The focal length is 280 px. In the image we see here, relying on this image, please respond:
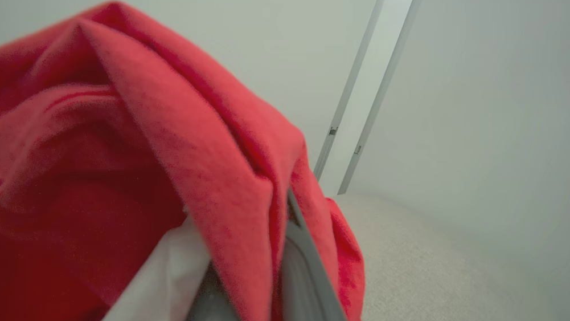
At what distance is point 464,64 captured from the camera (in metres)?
0.66

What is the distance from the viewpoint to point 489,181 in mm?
635

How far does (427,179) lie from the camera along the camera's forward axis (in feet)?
2.35

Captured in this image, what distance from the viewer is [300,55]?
31.09 inches

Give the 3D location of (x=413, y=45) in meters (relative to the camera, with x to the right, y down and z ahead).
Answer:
(0.325, -0.292, 0.732)

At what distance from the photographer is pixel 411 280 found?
0.41 m

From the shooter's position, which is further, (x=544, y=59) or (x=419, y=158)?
(x=419, y=158)

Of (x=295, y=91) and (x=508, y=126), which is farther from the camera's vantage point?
(x=295, y=91)

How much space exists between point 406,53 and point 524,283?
1.867 feet

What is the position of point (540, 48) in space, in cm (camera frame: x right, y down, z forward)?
(51.5, -22.6, 57.2)

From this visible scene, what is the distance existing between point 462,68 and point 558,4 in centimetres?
19.6

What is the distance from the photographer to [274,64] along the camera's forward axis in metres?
0.75

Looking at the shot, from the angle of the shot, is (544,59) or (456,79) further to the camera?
(456,79)

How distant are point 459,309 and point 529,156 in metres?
0.41

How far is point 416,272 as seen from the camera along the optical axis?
1.424 ft

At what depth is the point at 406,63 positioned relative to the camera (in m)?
0.74
